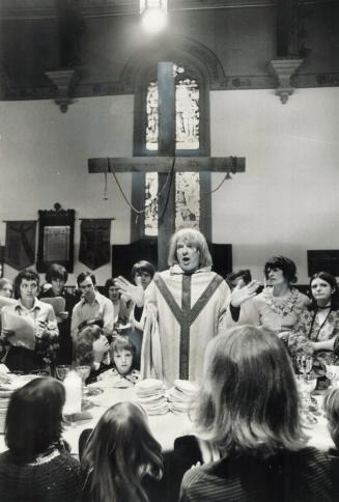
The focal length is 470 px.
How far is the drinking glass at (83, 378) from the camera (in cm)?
224.4
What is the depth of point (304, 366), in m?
2.240
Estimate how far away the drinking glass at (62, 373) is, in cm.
215.8
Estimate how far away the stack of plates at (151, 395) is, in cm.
216.4
